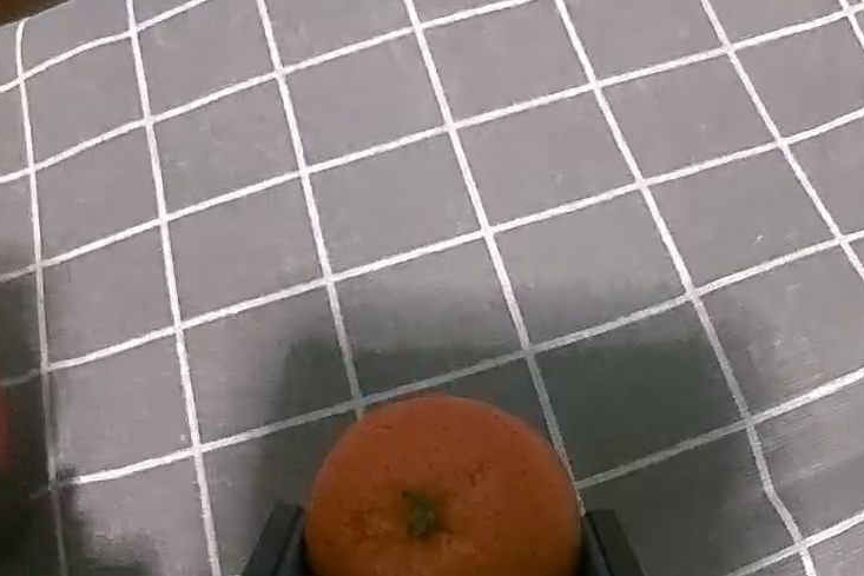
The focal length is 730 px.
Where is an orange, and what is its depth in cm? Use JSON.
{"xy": [443, 508], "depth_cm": 9.8}
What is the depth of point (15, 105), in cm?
19.0
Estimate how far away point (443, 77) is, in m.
0.186
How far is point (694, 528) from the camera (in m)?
0.141
